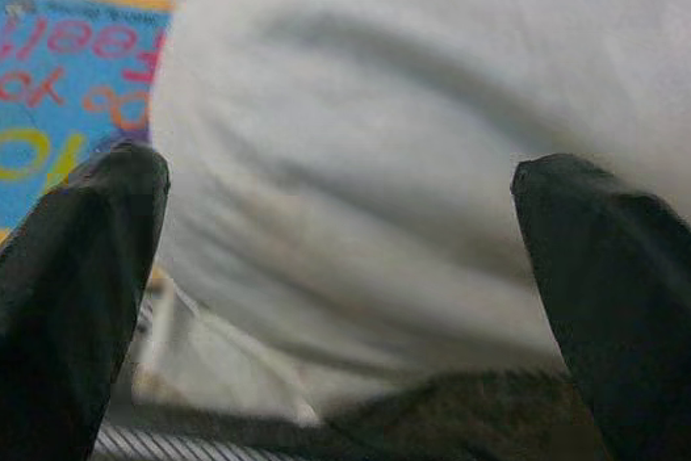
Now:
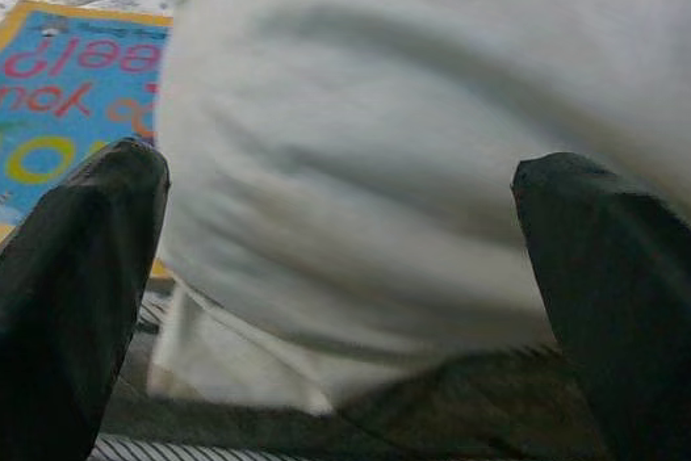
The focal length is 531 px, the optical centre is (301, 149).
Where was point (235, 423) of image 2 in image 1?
[221, 419]
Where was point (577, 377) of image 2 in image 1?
on the gripper
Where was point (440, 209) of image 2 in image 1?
[441, 239]
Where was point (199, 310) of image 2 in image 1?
[189, 314]
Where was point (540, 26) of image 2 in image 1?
[563, 57]
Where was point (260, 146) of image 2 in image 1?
[256, 157]
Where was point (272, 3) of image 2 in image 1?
[276, 4]
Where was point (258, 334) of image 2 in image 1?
[246, 340]
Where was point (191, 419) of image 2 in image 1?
[176, 413]
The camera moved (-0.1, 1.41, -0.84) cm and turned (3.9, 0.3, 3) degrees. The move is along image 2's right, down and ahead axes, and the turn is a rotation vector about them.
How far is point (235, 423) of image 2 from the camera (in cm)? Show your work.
Same point in image 1: (221, 419)
Lens distortion: small
Corrected for the turn = (221, 419) rotated by (-3.9, -0.3, -3) degrees = (231, 471)
Parallax in y = 471 - 423 = 48 px
Pixels from centre = 471 - 149 = 322 px
Depth = (focal length * move down - pixels from centre * move ahead) / parallax = (531 * 1.41 - 322 * (-0.84)) / 48 = (748.71 - (-270.48)) / 48 = 1019.19 / 48 = 21.2 cm
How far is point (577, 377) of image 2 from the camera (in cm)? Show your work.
Same point in image 1: it moves with the camera, so can't triangulate
Depth by eye ~ 8.2 cm
